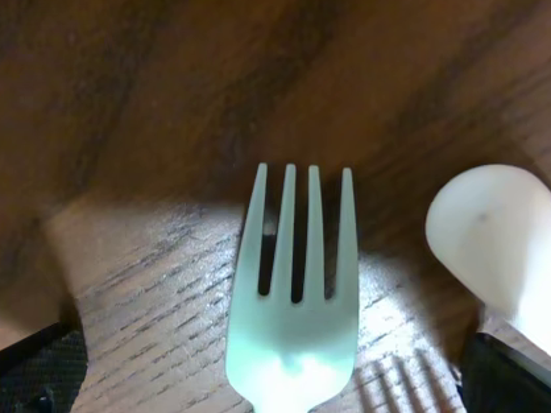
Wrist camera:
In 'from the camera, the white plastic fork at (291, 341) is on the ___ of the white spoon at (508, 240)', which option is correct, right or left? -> left
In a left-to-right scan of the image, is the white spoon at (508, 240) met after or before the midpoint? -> after
